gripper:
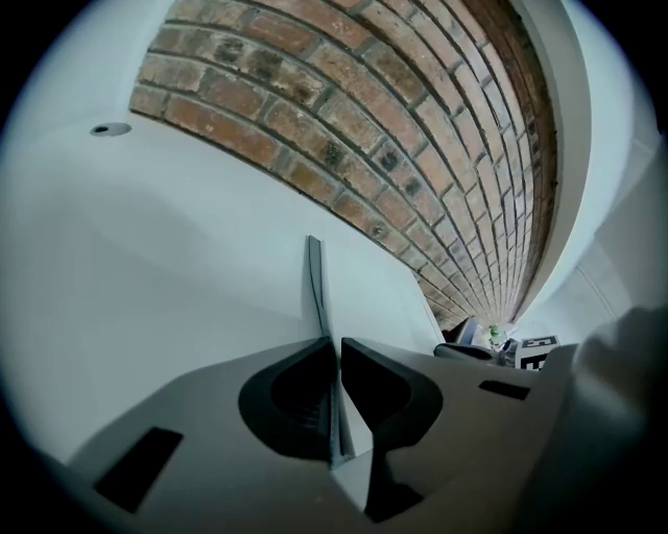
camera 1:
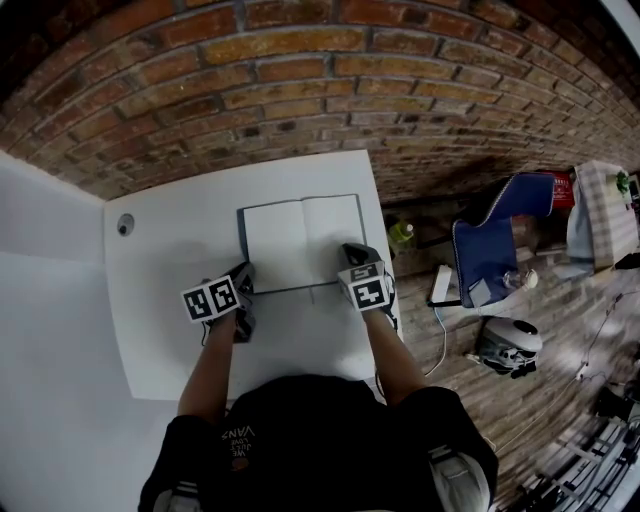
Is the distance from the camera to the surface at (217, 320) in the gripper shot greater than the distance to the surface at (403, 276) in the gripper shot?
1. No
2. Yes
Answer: 1. No
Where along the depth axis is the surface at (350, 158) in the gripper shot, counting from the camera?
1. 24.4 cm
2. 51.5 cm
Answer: 1. 24.4 cm
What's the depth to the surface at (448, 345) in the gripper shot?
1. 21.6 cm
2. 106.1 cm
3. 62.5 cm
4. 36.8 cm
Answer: 1. 21.6 cm
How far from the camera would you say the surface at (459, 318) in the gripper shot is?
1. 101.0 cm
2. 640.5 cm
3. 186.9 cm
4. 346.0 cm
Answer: 1. 101.0 cm
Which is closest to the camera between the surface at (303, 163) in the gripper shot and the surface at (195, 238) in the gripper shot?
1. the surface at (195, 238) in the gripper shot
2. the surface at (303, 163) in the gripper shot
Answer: 1. the surface at (195, 238) in the gripper shot
